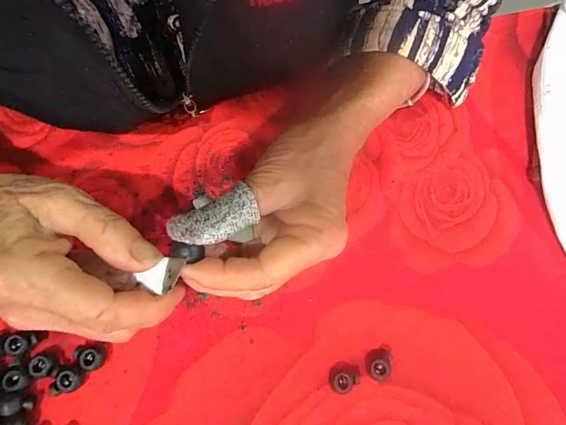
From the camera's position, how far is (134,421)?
223 millimetres

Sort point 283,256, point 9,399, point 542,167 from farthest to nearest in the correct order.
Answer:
point 542,167
point 9,399
point 283,256

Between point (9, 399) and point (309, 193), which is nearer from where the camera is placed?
point (309, 193)

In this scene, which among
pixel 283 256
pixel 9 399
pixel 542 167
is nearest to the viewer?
pixel 283 256

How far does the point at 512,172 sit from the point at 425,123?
75mm

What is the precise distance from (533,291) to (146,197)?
28.2 centimetres

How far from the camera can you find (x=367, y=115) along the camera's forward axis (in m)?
0.22

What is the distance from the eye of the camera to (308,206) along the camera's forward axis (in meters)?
0.19

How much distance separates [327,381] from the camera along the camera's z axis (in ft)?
0.77

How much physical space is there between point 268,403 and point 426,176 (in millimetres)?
196

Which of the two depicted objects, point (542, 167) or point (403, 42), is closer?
point (403, 42)

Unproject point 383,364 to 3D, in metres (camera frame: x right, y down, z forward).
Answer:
(0.064, 0.097, 0.228)

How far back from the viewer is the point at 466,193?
0.27 metres

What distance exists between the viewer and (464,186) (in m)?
0.27

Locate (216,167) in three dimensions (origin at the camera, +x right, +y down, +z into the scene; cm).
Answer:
(-5.0, -3.4, 27.0)

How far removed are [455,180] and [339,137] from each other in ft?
0.40

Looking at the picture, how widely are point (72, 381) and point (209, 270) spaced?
0.413 ft

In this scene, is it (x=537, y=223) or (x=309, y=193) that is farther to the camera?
(x=537, y=223)

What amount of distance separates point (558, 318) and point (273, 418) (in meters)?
0.21

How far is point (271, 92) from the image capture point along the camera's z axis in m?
0.28

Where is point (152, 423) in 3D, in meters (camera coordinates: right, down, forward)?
(-0.082, 0.132, 0.224)

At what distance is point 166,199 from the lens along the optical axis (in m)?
0.26

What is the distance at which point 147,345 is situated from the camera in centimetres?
23.4
